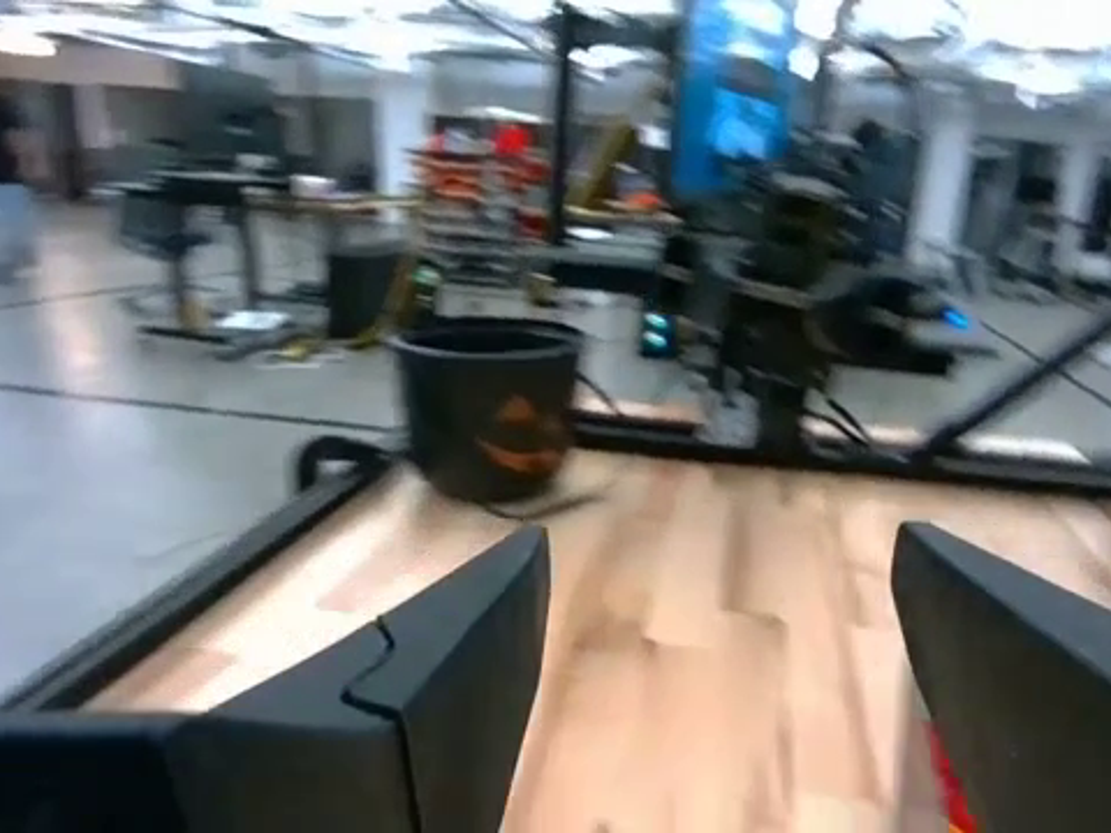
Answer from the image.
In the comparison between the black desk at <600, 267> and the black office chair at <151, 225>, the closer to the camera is the black desk.
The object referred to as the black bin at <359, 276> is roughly 46.8 cm long.
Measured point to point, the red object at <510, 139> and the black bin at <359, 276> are 152.7 cm apart.
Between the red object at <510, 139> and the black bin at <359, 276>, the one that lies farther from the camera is the red object.
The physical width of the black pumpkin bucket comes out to 13.5 cm.
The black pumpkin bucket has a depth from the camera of 59.6 cm.
